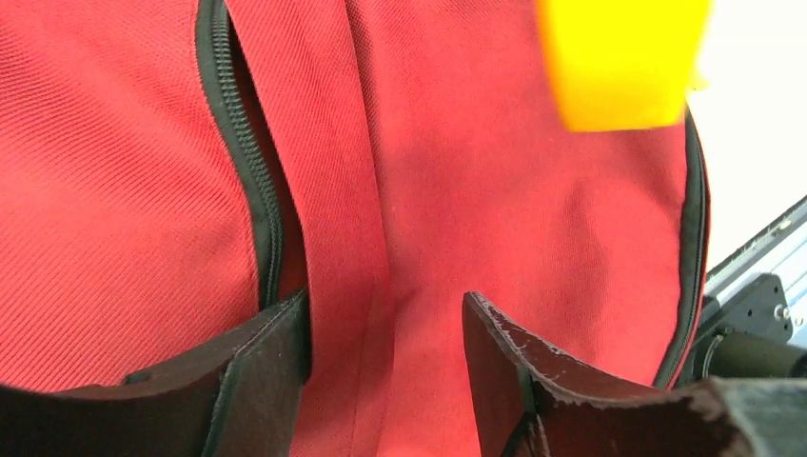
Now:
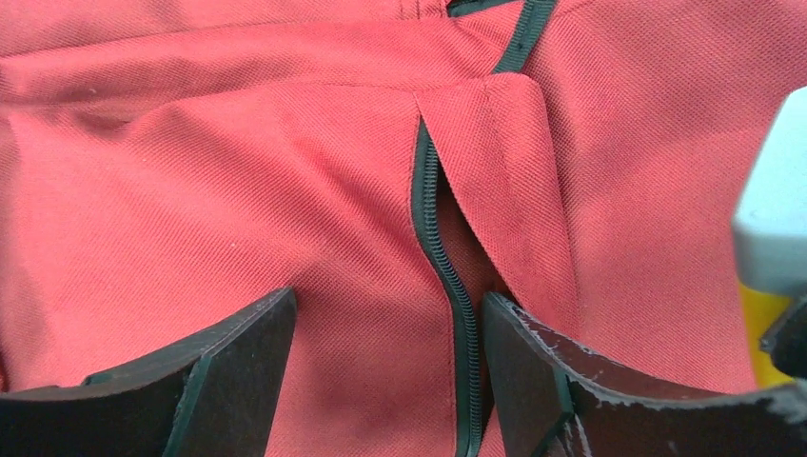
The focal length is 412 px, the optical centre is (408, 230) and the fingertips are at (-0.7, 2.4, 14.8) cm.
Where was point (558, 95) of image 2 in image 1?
out of view
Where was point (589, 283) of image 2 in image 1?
[391, 169]
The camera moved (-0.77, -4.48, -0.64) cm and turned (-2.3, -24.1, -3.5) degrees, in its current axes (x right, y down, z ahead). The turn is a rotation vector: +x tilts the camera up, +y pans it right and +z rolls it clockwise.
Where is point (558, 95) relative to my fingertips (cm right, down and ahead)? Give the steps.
Match in image 1: out of view, so can't triangulate
Estimated depth ≈ 15.1 cm
Right of the camera = (x - centre x) * depth / focal length = (558 - 408) * 15.1 / 412 = 5.5 cm
Down from the camera = (y - centre y) * depth / focal length = (95 - 230) * 15.1 / 412 = -4.9 cm
From the fingertips = (right, down, depth) - fingertips = (5.5, -4.9, 15.1) - (-0.7, 2.4, 14.8) = (6.2, -7.3, 0.3) cm
Between the fingers? no
